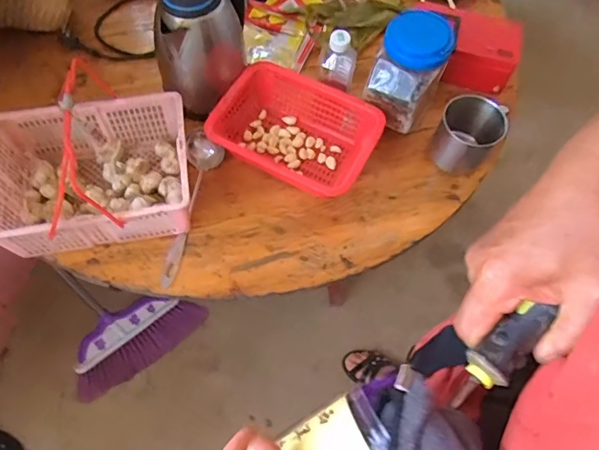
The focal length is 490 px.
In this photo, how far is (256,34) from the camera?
0.940 metres

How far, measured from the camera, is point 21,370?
49.33 inches

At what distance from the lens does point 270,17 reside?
955mm

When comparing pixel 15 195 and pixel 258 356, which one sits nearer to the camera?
pixel 15 195

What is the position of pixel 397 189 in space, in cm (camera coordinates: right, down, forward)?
(16.3, -6.0, 82.3)

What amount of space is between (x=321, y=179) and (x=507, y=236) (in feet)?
1.816

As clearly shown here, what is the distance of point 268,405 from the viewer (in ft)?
4.247

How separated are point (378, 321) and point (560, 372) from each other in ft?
3.906

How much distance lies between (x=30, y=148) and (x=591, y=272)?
0.798 metres

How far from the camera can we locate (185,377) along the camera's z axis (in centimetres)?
124.4

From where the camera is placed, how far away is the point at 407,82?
75.9cm

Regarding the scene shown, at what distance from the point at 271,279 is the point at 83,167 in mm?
371

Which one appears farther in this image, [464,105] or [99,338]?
[99,338]

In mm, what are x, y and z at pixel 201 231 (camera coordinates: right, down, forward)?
(-156, 10, 775)

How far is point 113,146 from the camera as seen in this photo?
2.584 feet

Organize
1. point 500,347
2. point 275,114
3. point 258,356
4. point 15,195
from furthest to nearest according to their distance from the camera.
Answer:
point 258,356 > point 275,114 > point 15,195 > point 500,347

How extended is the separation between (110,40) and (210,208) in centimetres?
45.2

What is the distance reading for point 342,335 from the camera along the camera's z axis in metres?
1.410

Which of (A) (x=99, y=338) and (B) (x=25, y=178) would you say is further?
(A) (x=99, y=338)

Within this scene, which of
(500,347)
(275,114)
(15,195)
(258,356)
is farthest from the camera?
(258,356)

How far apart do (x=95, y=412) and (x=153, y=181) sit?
2.550 ft

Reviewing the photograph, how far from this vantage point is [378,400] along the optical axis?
283 mm

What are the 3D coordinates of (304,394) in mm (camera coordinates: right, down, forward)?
(12, 466, 1347)
